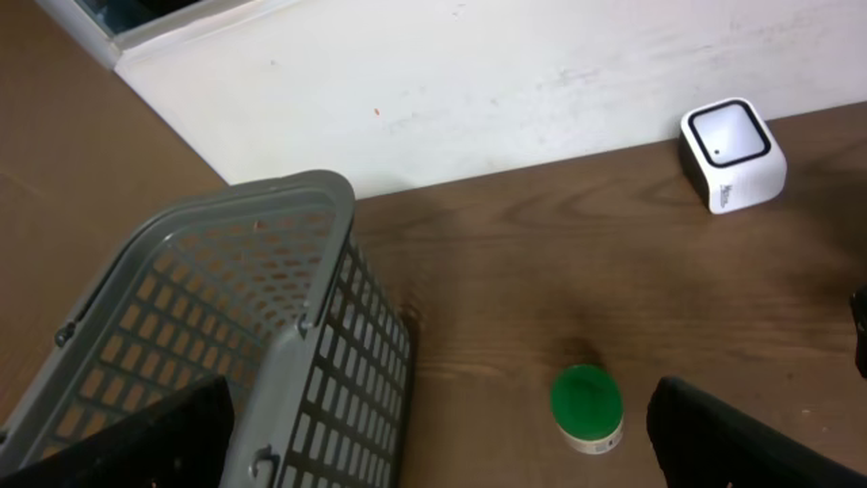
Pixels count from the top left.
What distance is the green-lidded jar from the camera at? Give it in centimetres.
Roughly 41.4 cm.
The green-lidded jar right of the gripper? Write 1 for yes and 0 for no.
1
